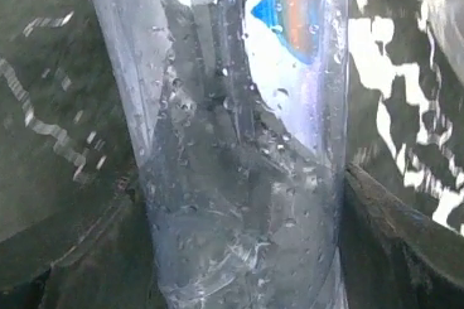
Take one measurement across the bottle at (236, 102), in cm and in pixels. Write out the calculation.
True size: about 5.0 cm
Edges: (122, 102), (346, 102)
Apparent size = 346 - 122 = 224 px
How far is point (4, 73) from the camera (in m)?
0.158
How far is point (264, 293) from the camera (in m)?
0.126
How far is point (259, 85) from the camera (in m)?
0.110
